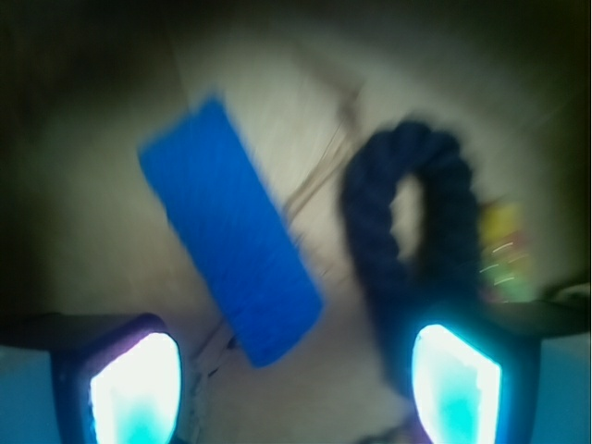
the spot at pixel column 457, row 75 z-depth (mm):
122
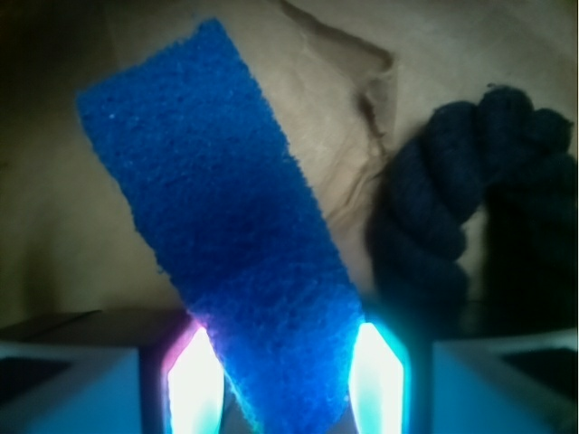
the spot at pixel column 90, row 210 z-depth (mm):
85
